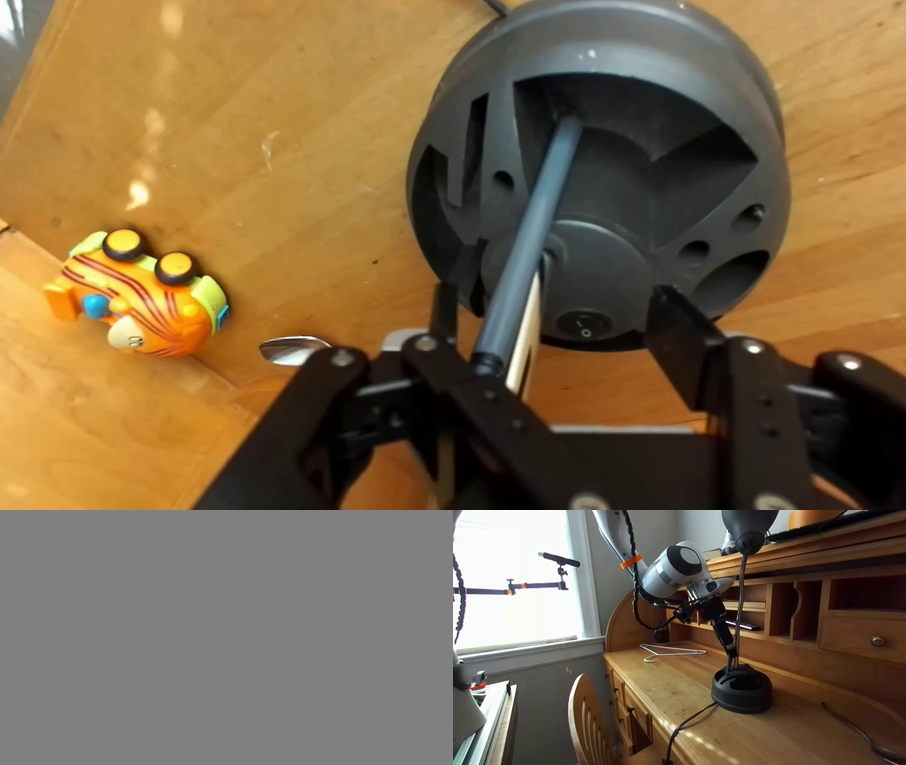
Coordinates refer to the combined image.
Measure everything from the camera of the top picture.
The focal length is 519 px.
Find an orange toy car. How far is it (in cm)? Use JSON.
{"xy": [141, 304], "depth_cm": 39.1}
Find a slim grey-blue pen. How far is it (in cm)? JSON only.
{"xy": [530, 237], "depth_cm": 16.8}
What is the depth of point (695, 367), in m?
0.132
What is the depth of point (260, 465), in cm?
8.4
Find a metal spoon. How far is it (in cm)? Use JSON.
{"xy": [291, 349], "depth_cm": 45.1}
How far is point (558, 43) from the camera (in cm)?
18.4
